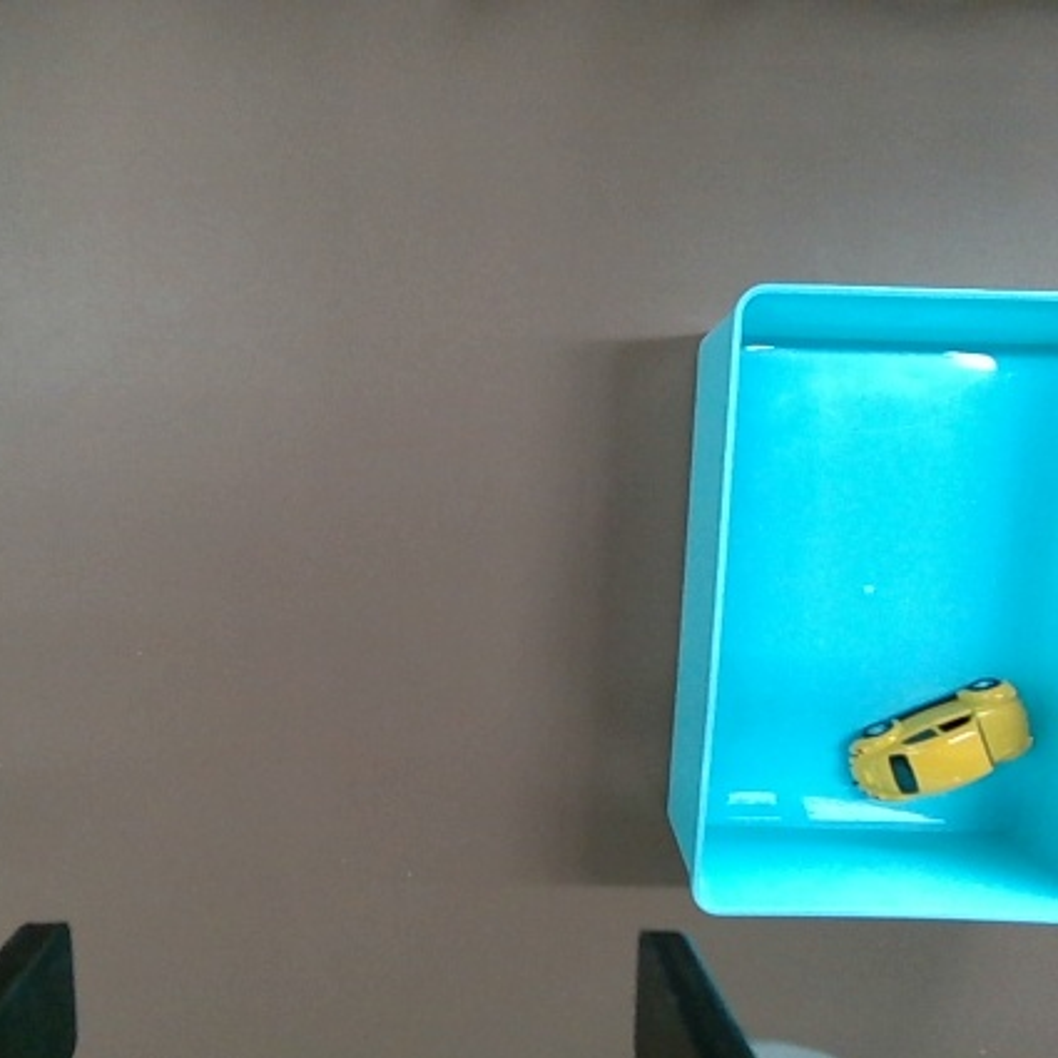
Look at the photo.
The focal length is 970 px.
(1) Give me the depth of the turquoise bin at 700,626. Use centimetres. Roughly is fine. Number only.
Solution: 51
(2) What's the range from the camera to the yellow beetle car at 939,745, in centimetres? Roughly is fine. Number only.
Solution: 55
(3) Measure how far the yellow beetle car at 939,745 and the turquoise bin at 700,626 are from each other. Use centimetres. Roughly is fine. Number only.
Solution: 17
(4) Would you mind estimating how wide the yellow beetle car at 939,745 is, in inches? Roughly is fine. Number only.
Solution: 2
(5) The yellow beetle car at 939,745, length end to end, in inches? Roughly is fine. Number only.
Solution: 4
